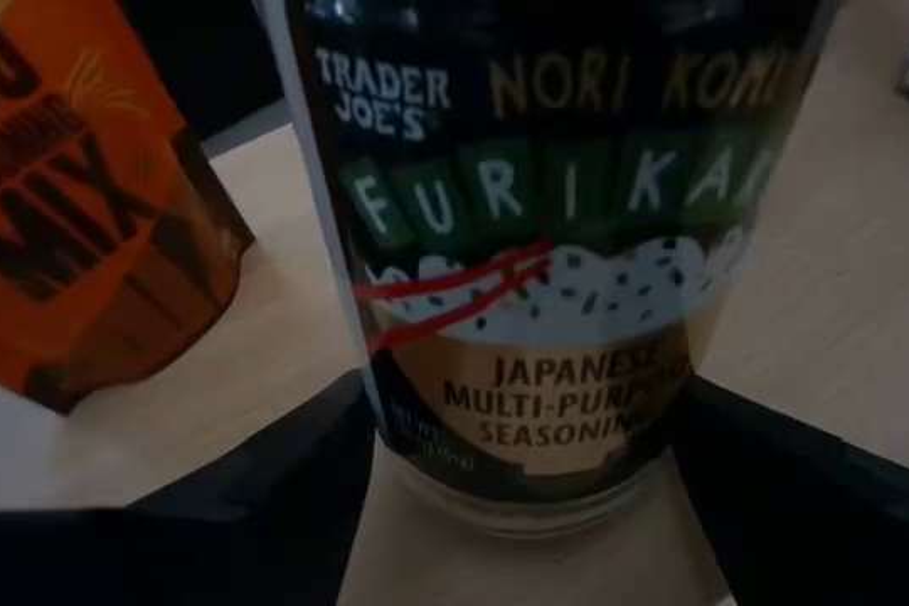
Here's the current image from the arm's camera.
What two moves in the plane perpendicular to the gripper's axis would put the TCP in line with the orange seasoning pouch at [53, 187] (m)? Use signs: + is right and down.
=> -0.101, -0.040
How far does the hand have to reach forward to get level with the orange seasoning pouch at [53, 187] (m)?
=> 0.021
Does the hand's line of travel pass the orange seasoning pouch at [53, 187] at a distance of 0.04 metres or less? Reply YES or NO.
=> NO
